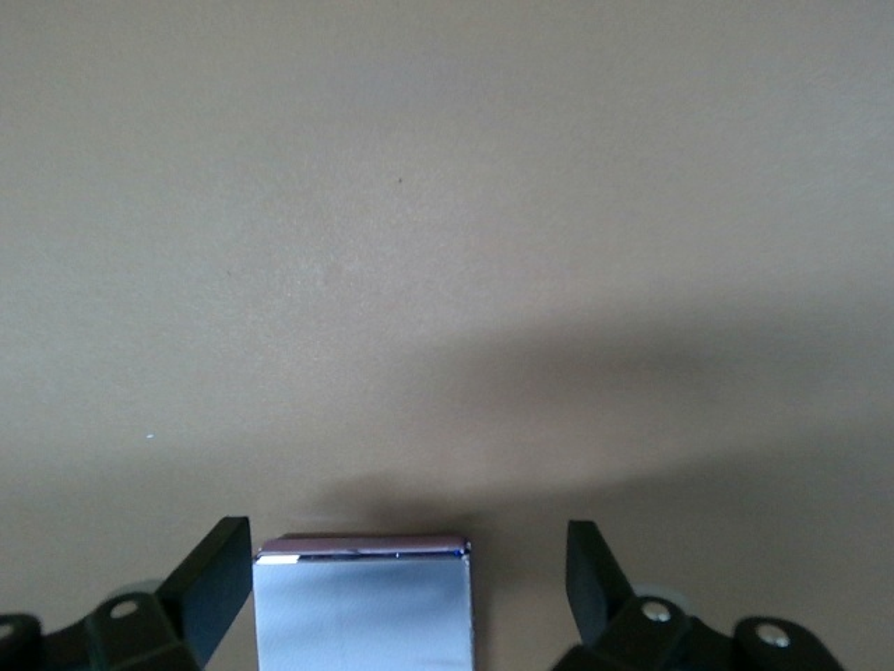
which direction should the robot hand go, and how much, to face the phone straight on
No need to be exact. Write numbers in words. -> Two centimetres left, three centimetres down
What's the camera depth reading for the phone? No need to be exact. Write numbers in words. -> Eighteen centimetres
